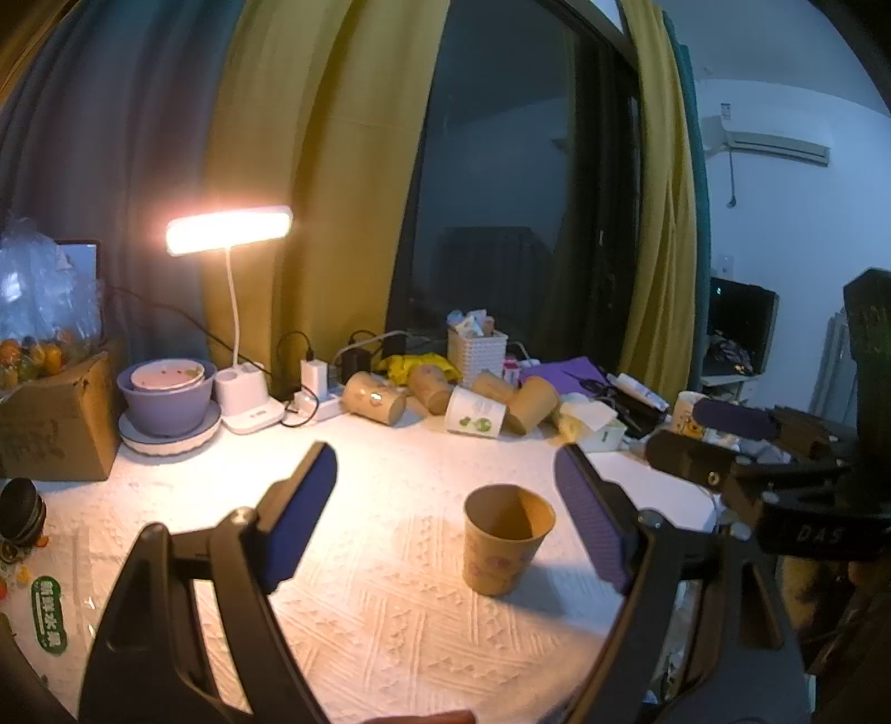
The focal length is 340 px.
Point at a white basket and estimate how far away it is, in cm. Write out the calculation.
Position in the image: (474, 355)
Opposite edges: (448, 358), (503, 360)
Apparent span = √((503 - 448)² + (360 - 358)²) = 55 px
Real span ≈ 11.4 cm
Depth = focal length × real span / apparent span = 340 × 11.4 / 55 = 70.5 cm
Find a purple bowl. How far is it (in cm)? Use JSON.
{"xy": [168, 413], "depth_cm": 33.1}
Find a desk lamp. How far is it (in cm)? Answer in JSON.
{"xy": [249, 408], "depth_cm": 47.3}
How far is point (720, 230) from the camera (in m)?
1.36
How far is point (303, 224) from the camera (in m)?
0.48
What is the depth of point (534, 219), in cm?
99.0
